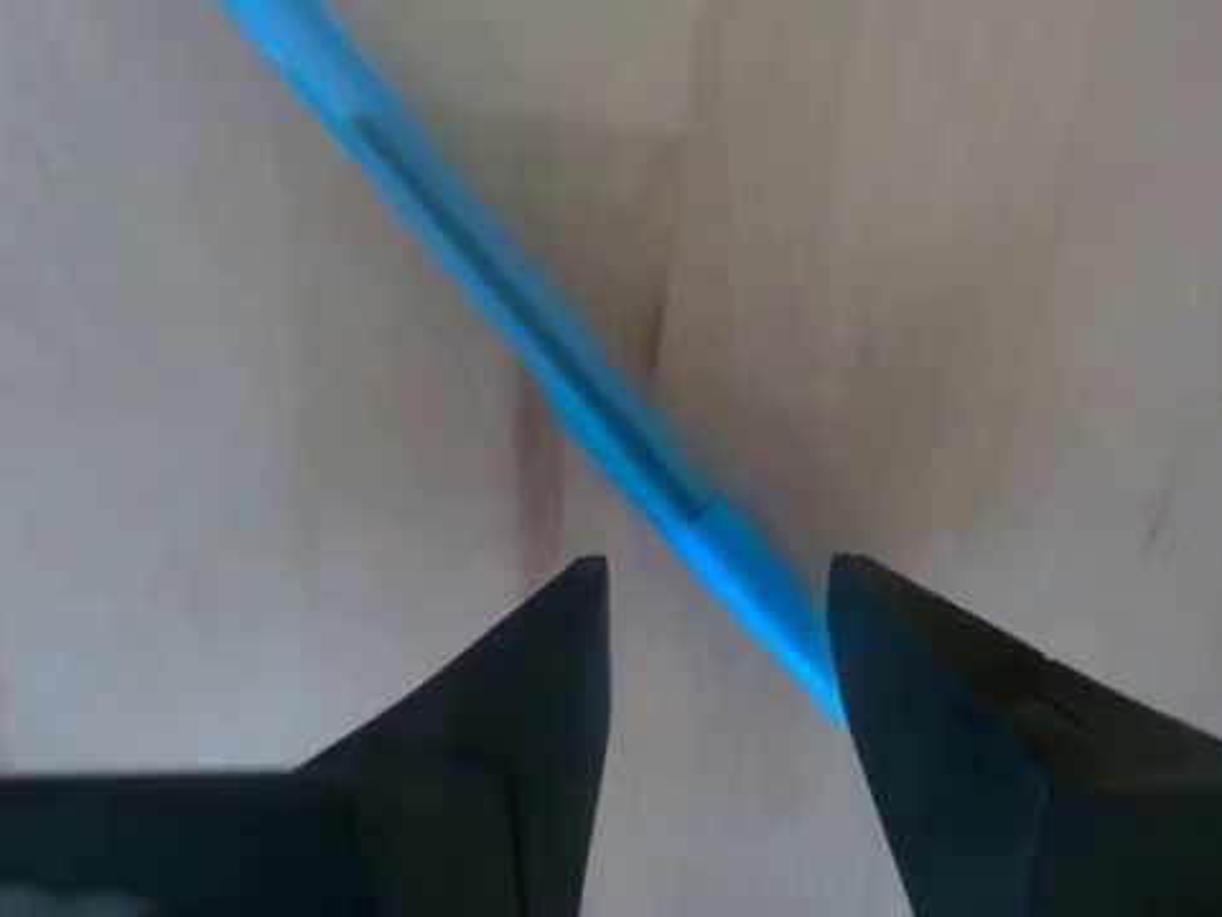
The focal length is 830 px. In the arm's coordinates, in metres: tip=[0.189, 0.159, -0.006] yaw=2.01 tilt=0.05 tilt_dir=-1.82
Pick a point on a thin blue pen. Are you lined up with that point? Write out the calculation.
Thin blue pen: at (604, 411)
Spot straight below the gripper: (722, 597)
Offset right in the image ≈ -0.015 m
Offset up in the image ≈ 0.024 m
Image right, in the arm's axes = (cos(yaw), sin(yaw)) = (cos(2.01), sin(2.01)) = (-0.425, 0.905)
Image up, in the arm's axes = (-sin(yaw), cos(yaw)) = (-0.905, -0.425)
Move = offset right · image right + offset up · image up = -0.015 · (-0.425, 0.905) + 0.024 · (-0.905, -0.425) = (-0.015, -0.024) m
Target = tip + move = (0.189, 0.159) + (-0.015, -0.024) = (0.174, 0.135) m
Length of the move = √((-0.015)² + (-0.024)²) = 0.028 m
Lined up (within 0.02 m)? 0.028 ≥ 0.02, so no
